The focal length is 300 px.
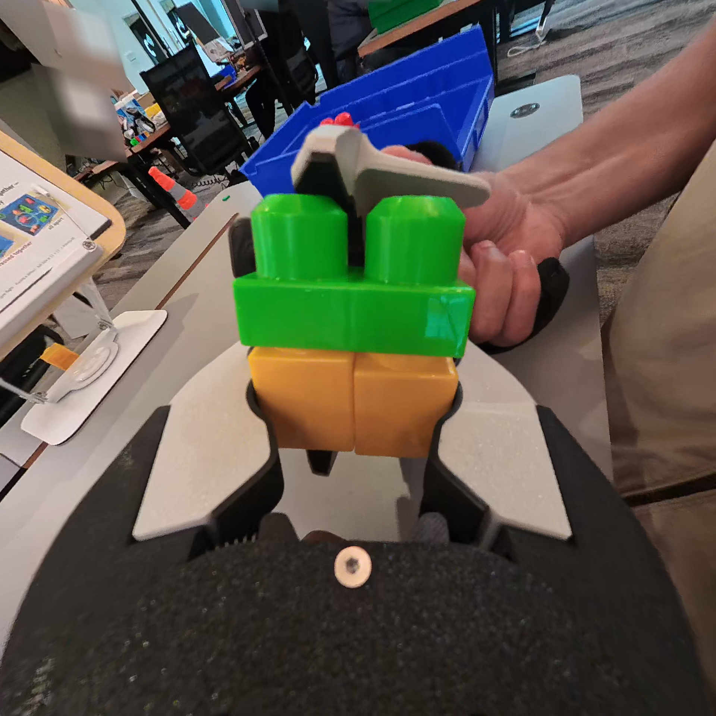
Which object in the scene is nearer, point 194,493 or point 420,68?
point 194,493

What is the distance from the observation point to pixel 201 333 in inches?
16.02

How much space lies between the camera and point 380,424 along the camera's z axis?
10.1cm

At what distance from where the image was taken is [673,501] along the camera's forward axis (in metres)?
0.187

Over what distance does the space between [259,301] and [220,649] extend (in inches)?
2.73

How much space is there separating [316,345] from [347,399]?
0.021 m

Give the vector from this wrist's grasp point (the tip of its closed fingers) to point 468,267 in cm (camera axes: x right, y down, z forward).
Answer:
(5.6, -3.5, 0.4)

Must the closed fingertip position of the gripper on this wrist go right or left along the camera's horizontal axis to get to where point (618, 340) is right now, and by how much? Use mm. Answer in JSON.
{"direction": "right", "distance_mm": 193}

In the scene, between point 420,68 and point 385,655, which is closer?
point 385,655

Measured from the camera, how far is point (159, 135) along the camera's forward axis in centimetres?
211.4

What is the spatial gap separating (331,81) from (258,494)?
243.4cm

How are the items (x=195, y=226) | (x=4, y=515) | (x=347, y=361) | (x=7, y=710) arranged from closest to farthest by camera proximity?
(x=7, y=710) → (x=347, y=361) → (x=4, y=515) → (x=195, y=226)

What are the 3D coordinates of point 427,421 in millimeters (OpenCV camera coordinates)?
(23, 21, 100)

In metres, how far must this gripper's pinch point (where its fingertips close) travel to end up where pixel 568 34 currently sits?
3.613

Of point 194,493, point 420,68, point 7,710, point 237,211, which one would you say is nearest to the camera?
point 7,710

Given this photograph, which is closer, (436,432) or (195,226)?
(436,432)

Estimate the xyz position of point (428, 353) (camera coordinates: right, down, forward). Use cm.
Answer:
(2.0, -0.1, 8.7)

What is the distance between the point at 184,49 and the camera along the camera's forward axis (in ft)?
6.672

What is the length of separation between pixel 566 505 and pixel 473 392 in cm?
3.7

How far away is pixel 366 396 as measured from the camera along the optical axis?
94 millimetres

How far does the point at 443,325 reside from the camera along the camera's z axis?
0.083 metres

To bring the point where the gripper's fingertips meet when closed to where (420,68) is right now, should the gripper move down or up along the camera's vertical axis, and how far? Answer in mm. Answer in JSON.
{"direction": "up", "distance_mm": 391}

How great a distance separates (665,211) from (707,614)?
4.779 feet

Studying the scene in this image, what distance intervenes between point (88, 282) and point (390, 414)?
1.632 ft

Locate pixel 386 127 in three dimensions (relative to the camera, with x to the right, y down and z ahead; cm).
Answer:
(2.9, -23.0, 30.1)

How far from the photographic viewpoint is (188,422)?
0.266 ft

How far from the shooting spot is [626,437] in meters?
0.213
